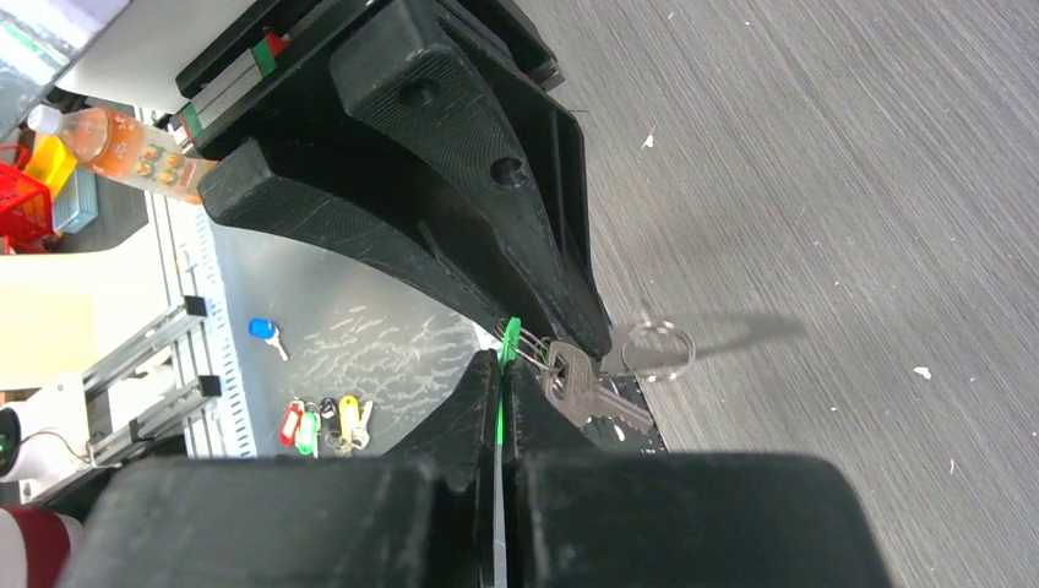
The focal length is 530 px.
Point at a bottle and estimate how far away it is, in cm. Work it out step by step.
Location: (124, 150)
Edge pixels: (107, 176), (131, 116)
Size in the image = √((131 − 107)² + (176 − 116)²) = 65 px
Physical size ≈ 7.7 cm
Depth = focal length × physical size / size in the image = 530 × 7.7 / 65 = 62.8 cm
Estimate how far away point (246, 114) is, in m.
0.106
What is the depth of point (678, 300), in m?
0.452
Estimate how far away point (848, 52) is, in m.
0.419
